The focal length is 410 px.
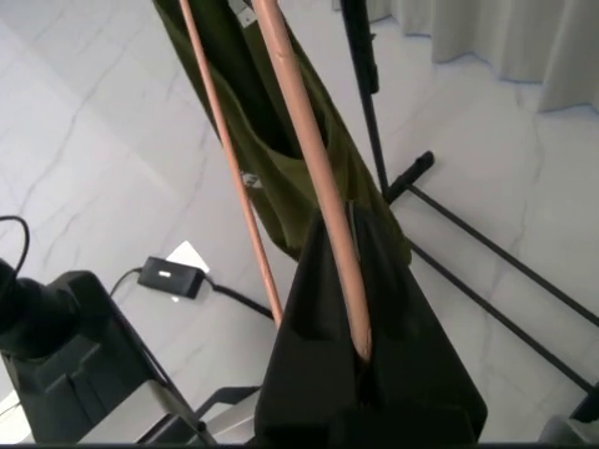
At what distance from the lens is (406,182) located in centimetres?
123.5

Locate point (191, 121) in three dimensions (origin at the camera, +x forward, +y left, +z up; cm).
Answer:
(166.1, 44.4, 42.5)

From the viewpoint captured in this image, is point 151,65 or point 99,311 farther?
point 151,65

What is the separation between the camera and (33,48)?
2.283 meters

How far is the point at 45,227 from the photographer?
1595mm

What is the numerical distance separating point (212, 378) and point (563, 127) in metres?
1.289

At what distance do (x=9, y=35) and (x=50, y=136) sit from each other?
1.113m

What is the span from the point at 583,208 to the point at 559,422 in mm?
701

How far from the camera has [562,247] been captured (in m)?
1.044

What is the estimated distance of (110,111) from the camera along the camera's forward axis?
1825 millimetres

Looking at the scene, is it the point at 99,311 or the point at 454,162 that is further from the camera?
the point at 454,162

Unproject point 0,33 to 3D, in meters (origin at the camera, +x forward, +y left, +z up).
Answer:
(2.471, 1.841, 1.181)

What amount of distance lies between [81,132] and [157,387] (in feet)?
5.538

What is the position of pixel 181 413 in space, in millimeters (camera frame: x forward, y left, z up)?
(455, 134, -215)

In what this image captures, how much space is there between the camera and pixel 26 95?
206.8cm

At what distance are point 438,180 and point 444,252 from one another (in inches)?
9.56

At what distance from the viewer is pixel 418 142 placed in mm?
1318

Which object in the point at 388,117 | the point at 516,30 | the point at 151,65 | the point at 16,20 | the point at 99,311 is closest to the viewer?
the point at 99,311

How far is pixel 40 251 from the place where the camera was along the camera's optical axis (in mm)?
1543

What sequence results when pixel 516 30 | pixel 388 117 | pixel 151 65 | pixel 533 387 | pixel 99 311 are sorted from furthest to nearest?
pixel 151 65 > pixel 388 117 > pixel 516 30 > pixel 533 387 > pixel 99 311

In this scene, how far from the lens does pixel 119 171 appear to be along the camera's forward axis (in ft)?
5.353

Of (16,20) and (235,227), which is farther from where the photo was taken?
(16,20)

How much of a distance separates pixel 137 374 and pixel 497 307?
897 millimetres
